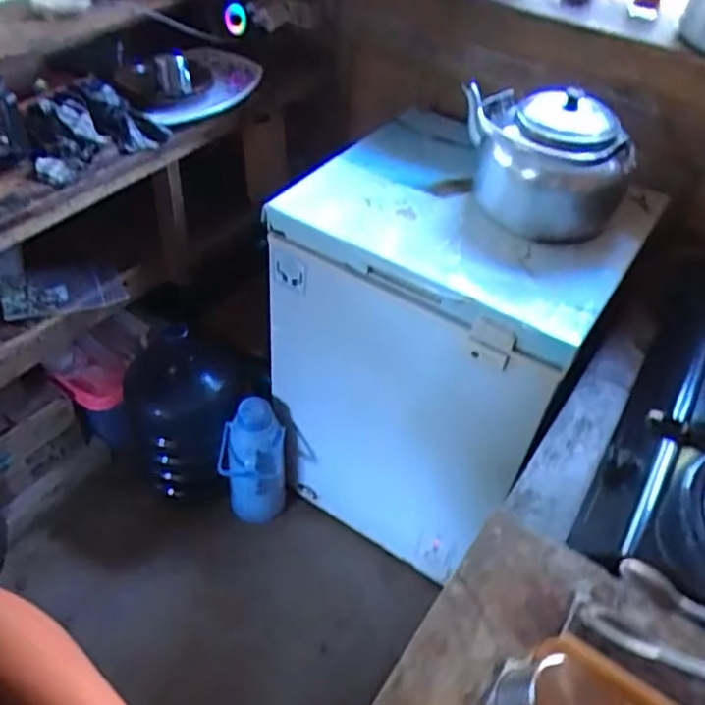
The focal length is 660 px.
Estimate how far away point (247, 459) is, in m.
1.46
